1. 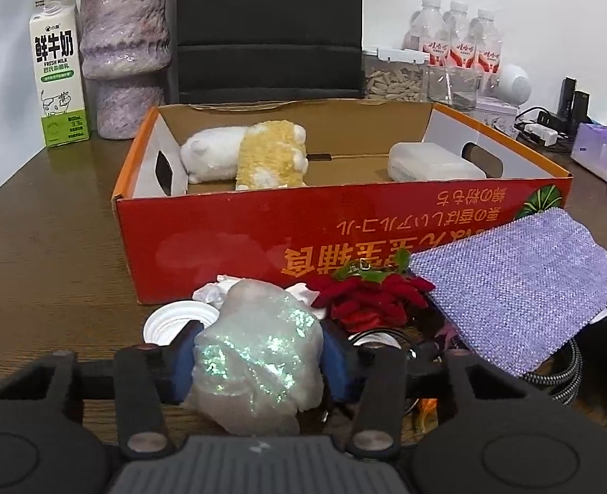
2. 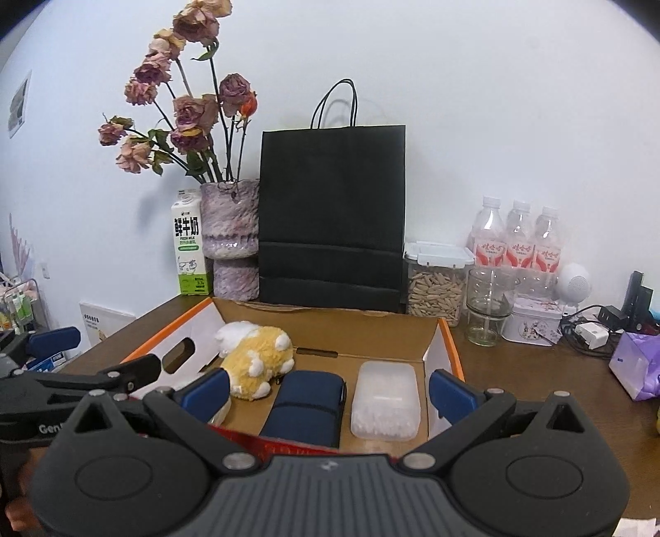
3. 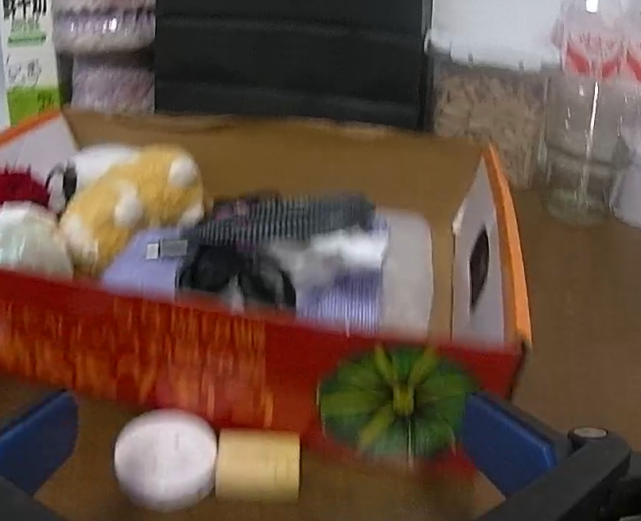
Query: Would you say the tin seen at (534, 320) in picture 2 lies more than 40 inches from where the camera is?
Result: Nope.
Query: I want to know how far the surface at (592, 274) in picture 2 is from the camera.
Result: 18.9 inches.
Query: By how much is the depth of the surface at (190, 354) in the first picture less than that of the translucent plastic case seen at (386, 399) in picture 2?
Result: 6.5 inches.
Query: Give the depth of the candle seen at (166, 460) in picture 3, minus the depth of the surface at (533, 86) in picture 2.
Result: -6.9 inches.
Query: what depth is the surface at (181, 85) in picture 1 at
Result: 18.6 inches.
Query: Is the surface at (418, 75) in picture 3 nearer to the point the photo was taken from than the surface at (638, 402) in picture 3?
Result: Nope.
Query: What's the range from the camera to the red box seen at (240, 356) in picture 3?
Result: 8.3 inches.
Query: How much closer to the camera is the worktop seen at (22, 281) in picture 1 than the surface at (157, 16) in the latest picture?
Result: 11.7 inches.
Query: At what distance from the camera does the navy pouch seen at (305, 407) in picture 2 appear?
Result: 11.0 inches.
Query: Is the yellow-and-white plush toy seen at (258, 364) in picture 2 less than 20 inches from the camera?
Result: Yep.
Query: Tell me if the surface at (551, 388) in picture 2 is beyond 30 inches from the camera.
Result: Nope.
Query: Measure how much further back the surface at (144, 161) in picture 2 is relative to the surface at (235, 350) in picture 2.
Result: 4.5 inches.
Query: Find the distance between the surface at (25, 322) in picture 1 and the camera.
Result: 7.7 inches.
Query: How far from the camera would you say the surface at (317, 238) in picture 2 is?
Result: 20.2 inches.
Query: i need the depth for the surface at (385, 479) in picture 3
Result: 8.8 inches.
